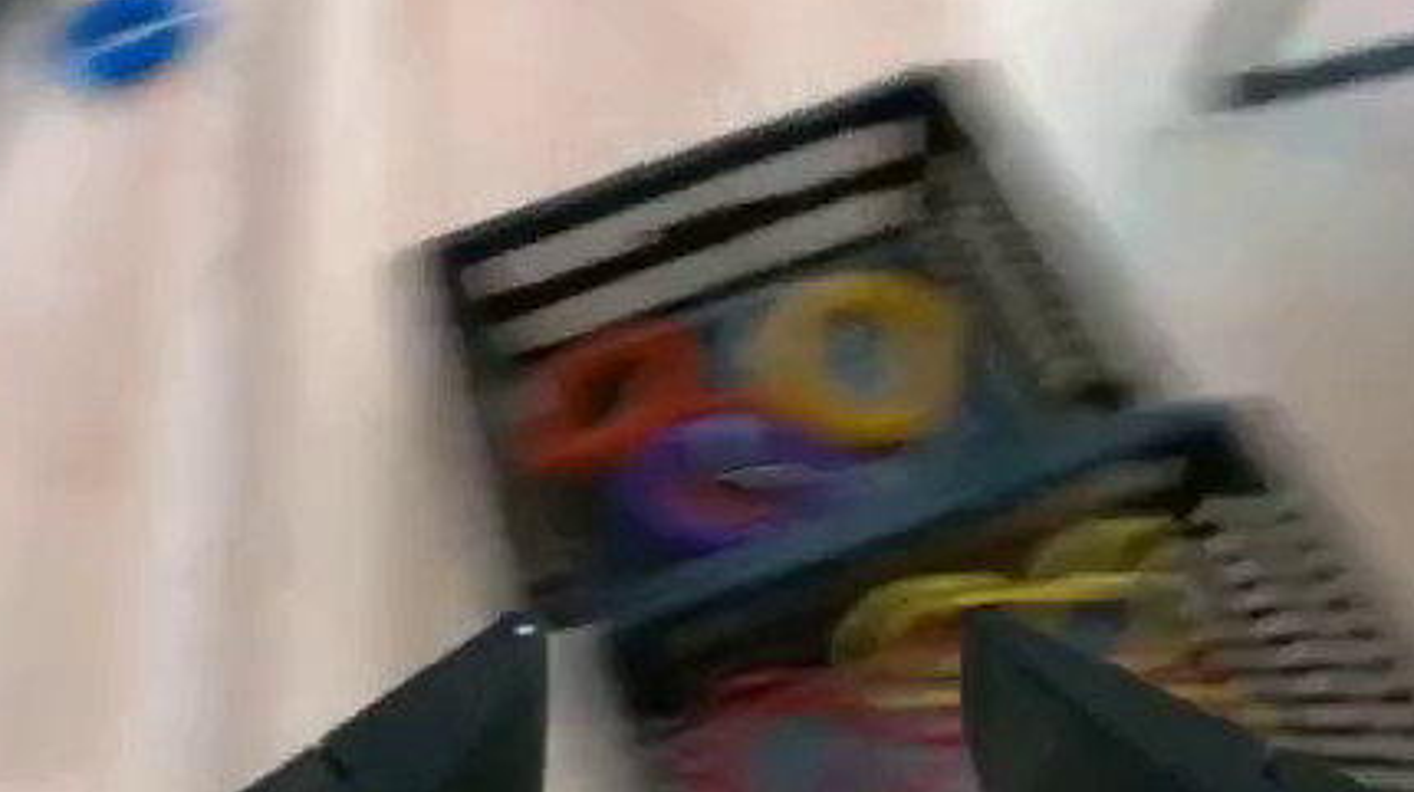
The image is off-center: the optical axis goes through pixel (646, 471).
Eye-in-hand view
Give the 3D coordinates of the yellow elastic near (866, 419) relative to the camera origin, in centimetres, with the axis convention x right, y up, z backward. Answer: (5.8, 1.4, -28.6)
